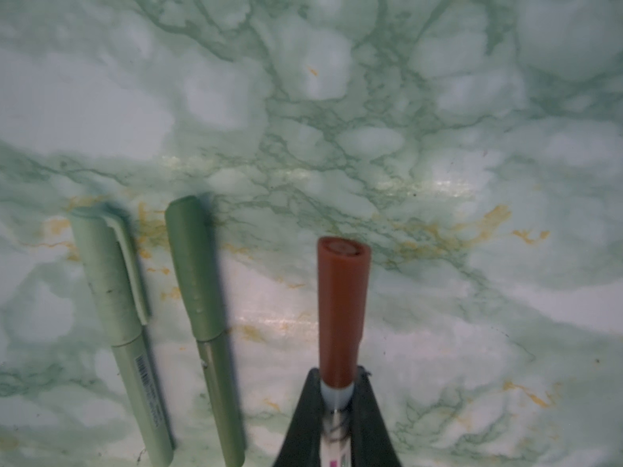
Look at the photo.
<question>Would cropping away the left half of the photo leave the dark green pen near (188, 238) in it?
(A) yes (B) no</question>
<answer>B</answer>
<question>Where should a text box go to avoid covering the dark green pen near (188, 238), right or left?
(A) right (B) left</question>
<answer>A</answer>
